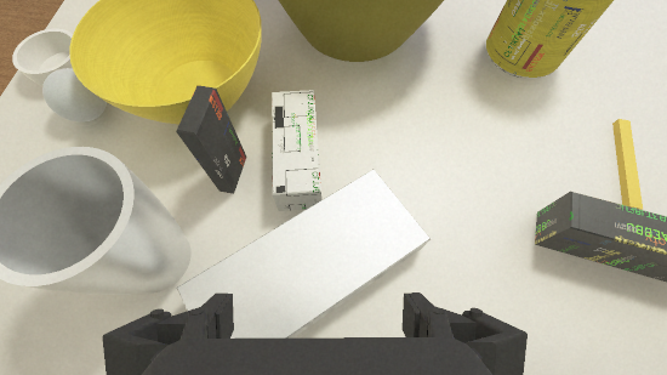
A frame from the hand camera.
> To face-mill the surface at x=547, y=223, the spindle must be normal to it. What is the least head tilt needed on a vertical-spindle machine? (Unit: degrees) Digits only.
90
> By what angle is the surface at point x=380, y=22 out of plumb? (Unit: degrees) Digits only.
21
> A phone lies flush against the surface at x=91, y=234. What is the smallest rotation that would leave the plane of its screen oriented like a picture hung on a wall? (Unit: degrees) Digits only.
7
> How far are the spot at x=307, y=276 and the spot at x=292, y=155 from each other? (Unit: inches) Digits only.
3
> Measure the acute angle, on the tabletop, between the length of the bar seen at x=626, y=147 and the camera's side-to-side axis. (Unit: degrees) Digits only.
77
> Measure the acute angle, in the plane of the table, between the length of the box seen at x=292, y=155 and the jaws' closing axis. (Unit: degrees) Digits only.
86
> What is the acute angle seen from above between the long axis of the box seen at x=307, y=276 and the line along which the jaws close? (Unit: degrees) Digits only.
33
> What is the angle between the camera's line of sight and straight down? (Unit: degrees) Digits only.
26
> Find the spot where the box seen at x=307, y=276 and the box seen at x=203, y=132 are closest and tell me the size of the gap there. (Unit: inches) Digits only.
2
